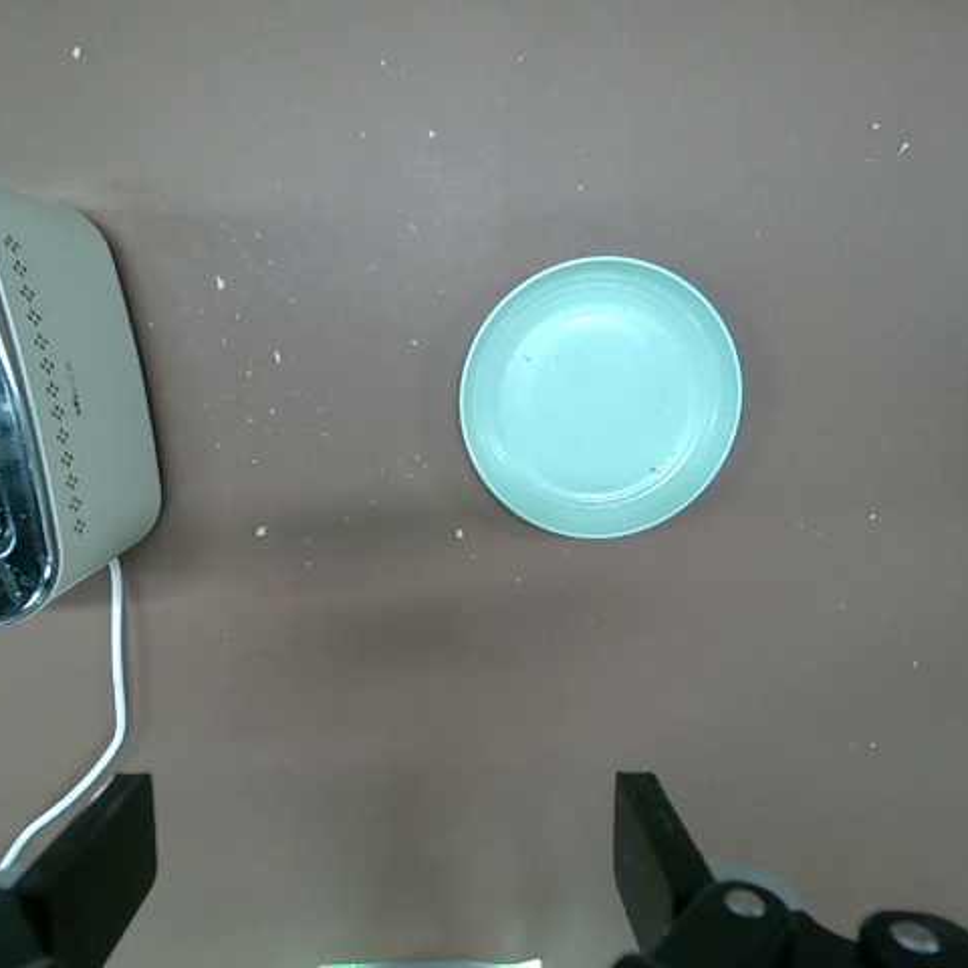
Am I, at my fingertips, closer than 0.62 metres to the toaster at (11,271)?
yes
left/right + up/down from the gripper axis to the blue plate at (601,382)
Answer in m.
0.129 to the right; 0.107 up
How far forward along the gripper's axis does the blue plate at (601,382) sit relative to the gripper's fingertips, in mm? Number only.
411
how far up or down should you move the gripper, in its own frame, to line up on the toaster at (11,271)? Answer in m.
0.157 up
